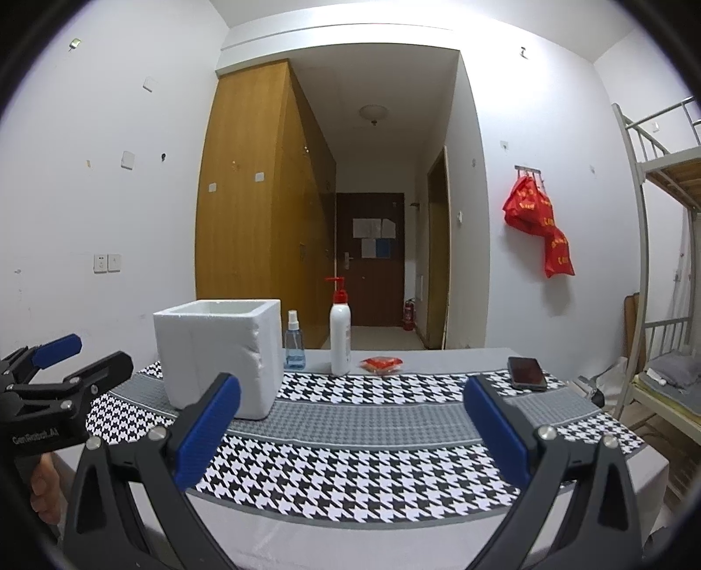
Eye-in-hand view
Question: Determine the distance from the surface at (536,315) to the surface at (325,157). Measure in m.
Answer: 2.92

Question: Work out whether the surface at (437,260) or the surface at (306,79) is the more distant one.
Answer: surface at (437,260)

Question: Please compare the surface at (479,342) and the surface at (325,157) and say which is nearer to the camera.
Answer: surface at (479,342)

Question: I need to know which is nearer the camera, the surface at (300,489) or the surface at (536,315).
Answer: surface at (300,489)

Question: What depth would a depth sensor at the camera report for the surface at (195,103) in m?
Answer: 1.25

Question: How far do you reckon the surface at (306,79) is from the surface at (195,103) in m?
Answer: 0.98

